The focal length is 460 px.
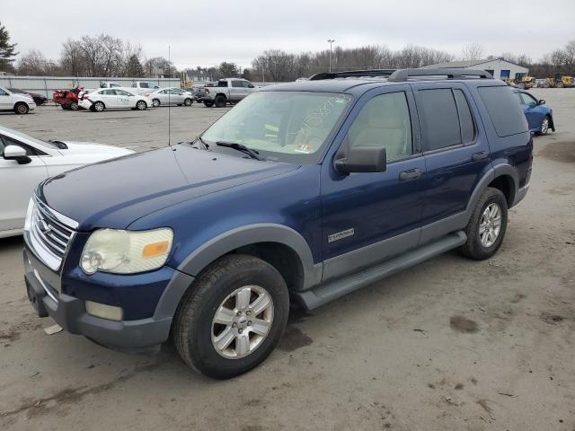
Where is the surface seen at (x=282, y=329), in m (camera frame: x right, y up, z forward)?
(-0.03, -0.78, 3.15)

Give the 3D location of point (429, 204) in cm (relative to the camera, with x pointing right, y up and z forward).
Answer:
(123, 10, 398)

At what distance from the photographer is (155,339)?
2578 millimetres

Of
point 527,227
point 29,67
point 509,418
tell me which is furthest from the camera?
point 29,67

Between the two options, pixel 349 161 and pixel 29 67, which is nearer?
pixel 349 161

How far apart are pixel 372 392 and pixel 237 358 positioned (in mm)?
872

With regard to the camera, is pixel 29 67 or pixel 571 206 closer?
pixel 571 206

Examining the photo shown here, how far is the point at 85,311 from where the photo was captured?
8.38 ft

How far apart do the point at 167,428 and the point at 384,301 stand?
2215 millimetres

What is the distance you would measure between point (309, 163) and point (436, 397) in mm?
1704

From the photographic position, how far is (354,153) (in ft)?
10.1

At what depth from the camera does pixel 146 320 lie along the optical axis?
8.27 feet

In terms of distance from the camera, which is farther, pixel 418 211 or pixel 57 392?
pixel 418 211

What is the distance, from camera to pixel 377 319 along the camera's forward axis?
3.78 meters

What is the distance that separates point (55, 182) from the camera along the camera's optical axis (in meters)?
3.29

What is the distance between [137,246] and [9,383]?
4.61ft

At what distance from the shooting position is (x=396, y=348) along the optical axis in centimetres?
335

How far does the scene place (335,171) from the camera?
3234 mm

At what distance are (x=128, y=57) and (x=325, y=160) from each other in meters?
83.8

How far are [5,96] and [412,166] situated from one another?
96.0 feet

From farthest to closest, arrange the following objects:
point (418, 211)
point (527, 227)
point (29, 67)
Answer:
point (29, 67) → point (527, 227) → point (418, 211)

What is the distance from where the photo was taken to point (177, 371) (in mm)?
3088

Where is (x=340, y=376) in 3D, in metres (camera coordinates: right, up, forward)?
(0.35, -1.06, 3.02)
